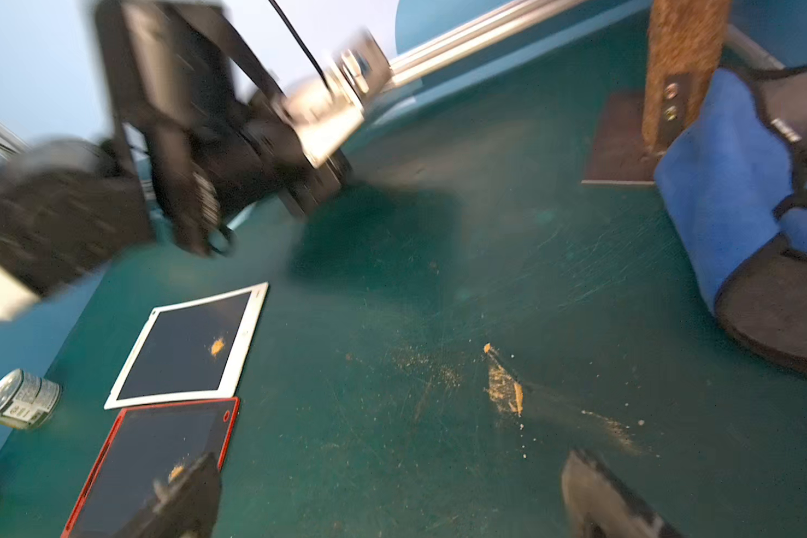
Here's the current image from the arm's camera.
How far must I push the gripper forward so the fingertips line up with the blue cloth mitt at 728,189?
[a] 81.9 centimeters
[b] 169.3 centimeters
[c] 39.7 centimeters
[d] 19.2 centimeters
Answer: d
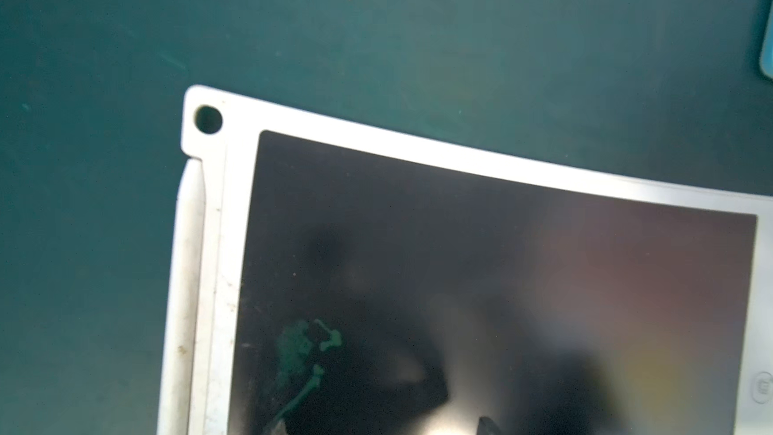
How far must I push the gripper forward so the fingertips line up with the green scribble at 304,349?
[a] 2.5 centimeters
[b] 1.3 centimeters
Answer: b
